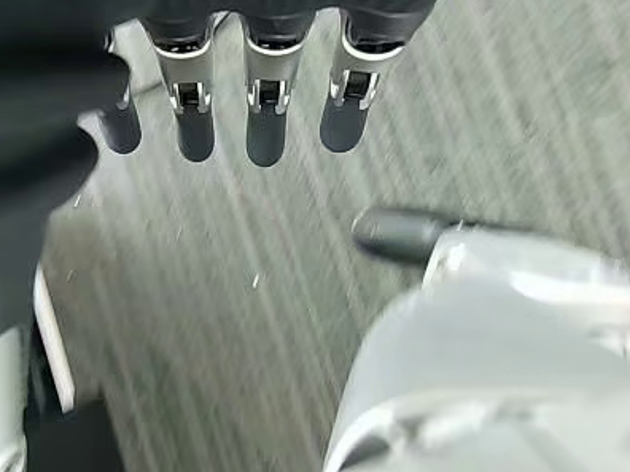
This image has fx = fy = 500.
### Please verify whether the lens is less than 34cm from the spot at x=365, y=191.
No.

### What depth does the camera see the spot at x=276, y=458 at? Roughly is fine.
The depth is 70cm.

### The spot at x=260, y=236 or the spot at x=353, y=50: which one is farther away from the camera?
The spot at x=260, y=236.

### Checking: how far is the spot at x=427, y=137 from the spot at x=150, y=150? Roughly is fine.
I get 37cm.

### Based on this photo, what's the distance between the spot at x=365, y=191 and the spot at x=260, y=236? Roughly is fine.
Best guess: 15cm.

### how far is it the spot at x=276, y=458 to the spot at x=94, y=426
Roughly is fine.
It's about 27cm.

### What's the z-distance of the spot at x=94, y=426 from the camera? Roughly is fine.
Depth: 72cm.

### camera to the spot at x=427, y=137 distance pls
Roughly is fine.
That's 64cm.

